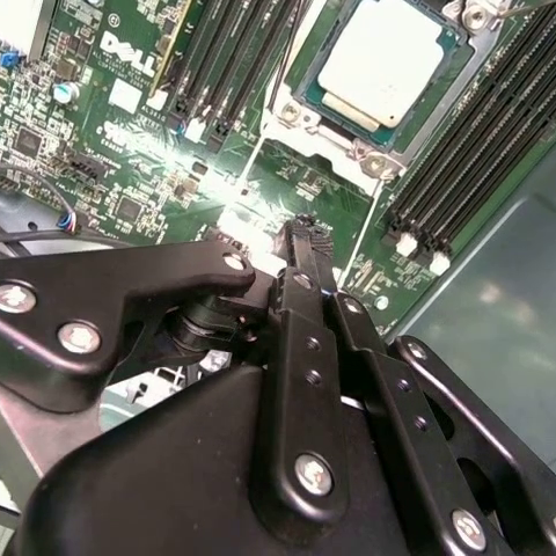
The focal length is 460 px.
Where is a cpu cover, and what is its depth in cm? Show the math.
Pixel: (327, 85)
Opposite edges: (339, 37), (423, 87)
Span in pixels = √((423 − 339)² + (87 − 37)²) = 98 px
Real span ≈ 4.2 cm
Depth = focal length × real span / span in pixels = 460 × 4.2 / 98 = 19.7 cm
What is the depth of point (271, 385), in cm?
8.2
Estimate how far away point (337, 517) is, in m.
0.061
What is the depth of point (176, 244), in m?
0.111
